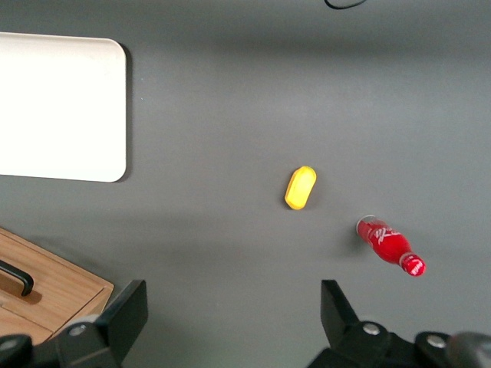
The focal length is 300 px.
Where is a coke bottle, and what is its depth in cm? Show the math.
Pixel: (390, 247)
Edges: (380, 257), (403, 235)
Size in the image = √((403 - 380)² + (257 - 235)²) = 32 px
True size ≈ 5.1 cm
Distance = focal length × true size / size in the image = 300 × 5.1 / 32 = 47.8 cm
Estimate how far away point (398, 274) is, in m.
0.598
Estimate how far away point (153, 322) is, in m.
0.625
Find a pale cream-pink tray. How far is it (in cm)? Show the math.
Pixel: (54, 107)
Edges: (63, 36), (63, 179)
Size in the image = 179 - 36 = 143 px
True size ≈ 26.5 cm
Distance = focal length × true size / size in the image = 300 × 26.5 / 143 = 55.6 cm
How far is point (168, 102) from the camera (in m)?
0.551
